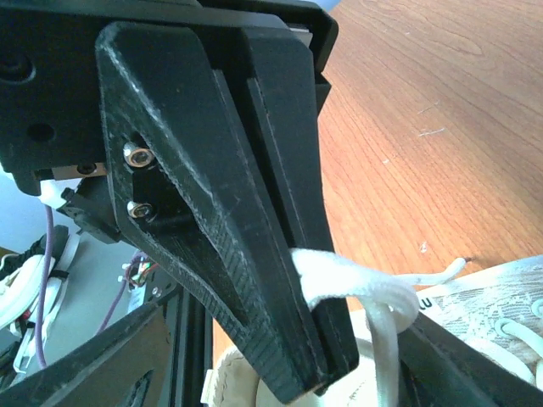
- Less than 51 inches between the lens and the point at column 32, row 362?
(A) No
(B) Yes
- B
- Next: the point at column 252, row 87 or the shoe near column 509, row 318, which is closer to the camera?
(A) the point at column 252, row 87
(B) the shoe near column 509, row 318
- A
- What is the direct line distance between the point at column 92, row 111 and the point at column 32, row 362?
(A) 28 inches
(B) 14 inches
(C) 20 inches
(D) 10 inches
- A
- Taking the point at column 92, row 111 as the reference, how far behind it is the point at column 528, row 230 in depth?
(A) 4 inches
(B) 7 inches
- A
